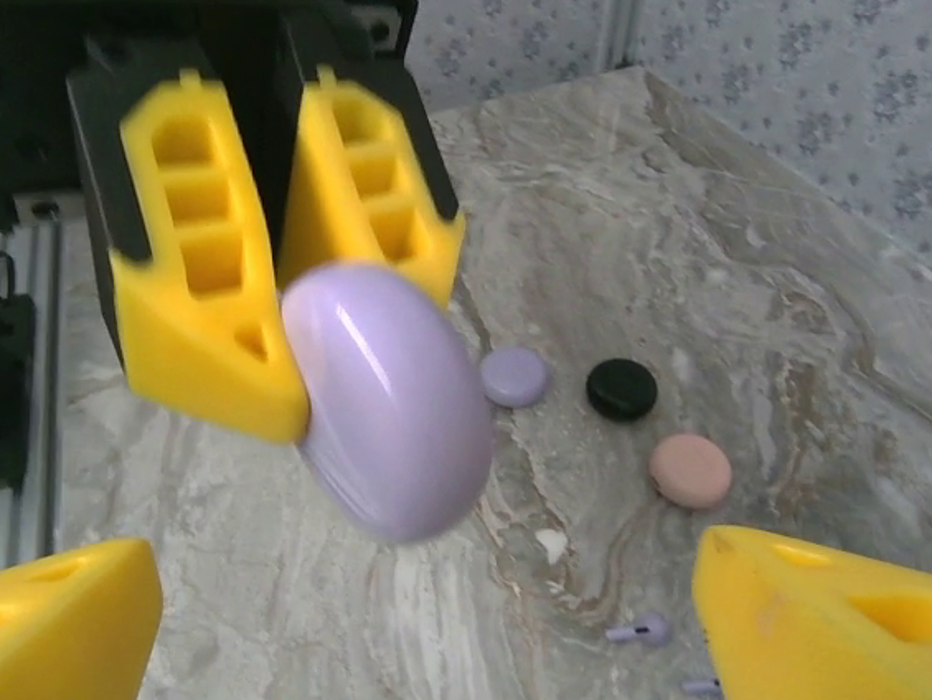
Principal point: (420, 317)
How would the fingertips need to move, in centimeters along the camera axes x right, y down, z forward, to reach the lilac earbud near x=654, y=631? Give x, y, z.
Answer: [12.6, 13.5, 25.3]
